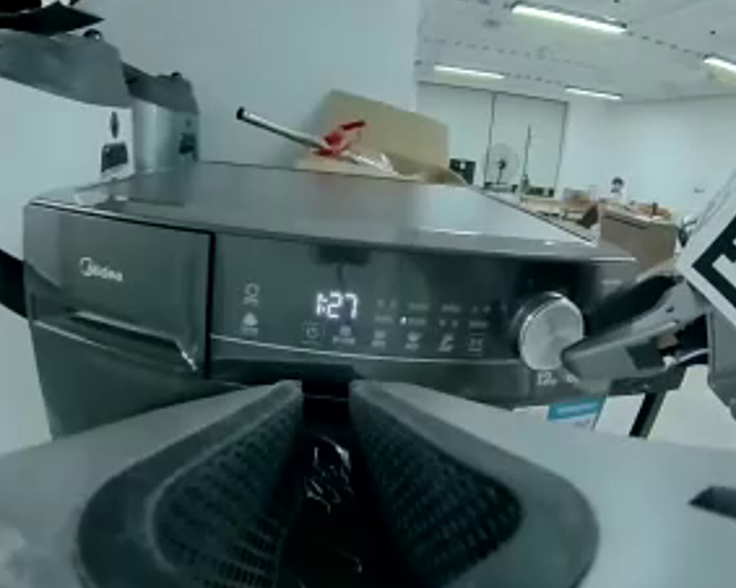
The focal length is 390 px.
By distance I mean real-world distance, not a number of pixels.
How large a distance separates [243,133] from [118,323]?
4.898 feet

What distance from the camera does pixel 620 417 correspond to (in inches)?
39.97

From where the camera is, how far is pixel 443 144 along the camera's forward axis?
1.63 m

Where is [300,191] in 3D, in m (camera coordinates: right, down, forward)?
(-0.092, -0.139, 0.517)

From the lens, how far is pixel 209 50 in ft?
4.54

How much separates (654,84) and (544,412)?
6.54m

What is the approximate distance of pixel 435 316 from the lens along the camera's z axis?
32.3 cm

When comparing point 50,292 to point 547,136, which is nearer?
point 50,292

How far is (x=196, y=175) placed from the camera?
546mm

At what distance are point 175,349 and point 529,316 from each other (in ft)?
0.96

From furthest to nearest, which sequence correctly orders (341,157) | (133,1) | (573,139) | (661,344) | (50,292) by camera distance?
(573,139), (133,1), (341,157), (50,292), (661,344)

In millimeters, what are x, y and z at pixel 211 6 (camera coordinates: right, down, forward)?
(-658, -1213, 1296)

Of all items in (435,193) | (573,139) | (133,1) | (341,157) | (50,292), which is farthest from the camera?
(573,139)

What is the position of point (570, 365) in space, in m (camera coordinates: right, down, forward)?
(0.152, 0.058, 0.293)

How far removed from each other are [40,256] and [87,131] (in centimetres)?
37.3

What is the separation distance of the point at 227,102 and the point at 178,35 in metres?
0.39

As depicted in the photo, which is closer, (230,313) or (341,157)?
(230,313)

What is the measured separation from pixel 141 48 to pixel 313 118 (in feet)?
2.82

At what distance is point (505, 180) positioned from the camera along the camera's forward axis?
5.55 metres

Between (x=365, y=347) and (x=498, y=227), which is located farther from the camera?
(x=498, y=227)

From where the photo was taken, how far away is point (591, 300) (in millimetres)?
341

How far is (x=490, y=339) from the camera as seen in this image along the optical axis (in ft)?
1.10

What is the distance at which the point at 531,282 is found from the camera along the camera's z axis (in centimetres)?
32.5
